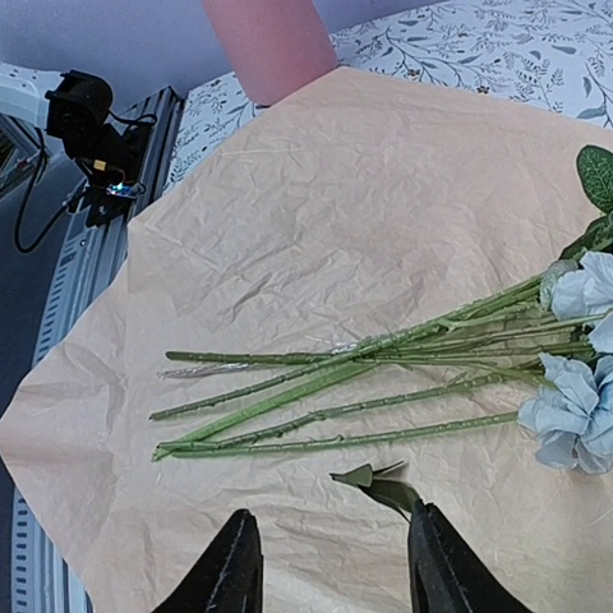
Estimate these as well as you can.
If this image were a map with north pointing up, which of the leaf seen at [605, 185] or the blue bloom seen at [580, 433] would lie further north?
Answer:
The leaf.
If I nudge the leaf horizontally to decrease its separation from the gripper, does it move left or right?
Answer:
Left.
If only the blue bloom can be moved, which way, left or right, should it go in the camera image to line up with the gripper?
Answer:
Left.
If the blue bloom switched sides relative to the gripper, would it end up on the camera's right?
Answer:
No.
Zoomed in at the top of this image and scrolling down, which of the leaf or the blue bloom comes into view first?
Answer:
The leaf.
